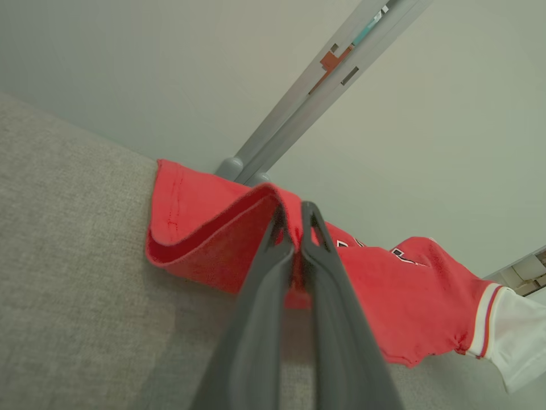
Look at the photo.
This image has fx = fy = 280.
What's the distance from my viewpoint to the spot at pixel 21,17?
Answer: Maybe 36.2 cm.
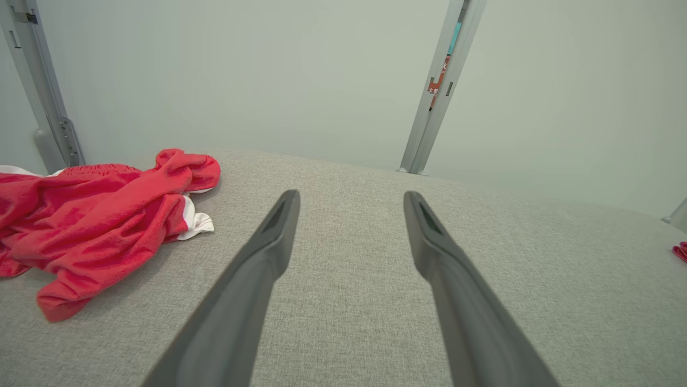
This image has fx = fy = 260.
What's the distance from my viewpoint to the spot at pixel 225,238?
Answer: Maybe 26.0 cm.
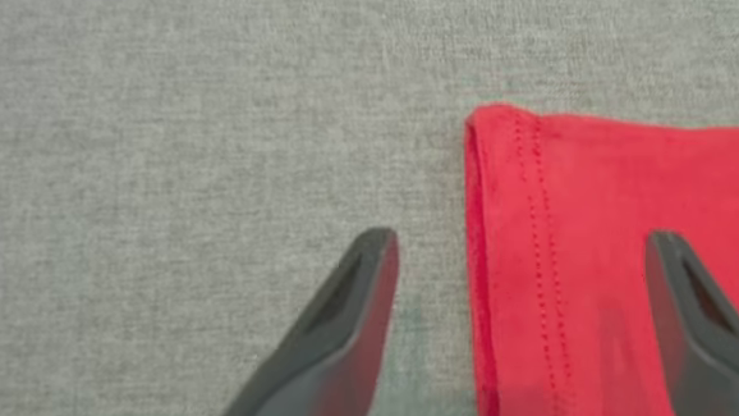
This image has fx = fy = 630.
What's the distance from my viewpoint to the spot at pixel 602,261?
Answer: Maybe 14.9 cm.
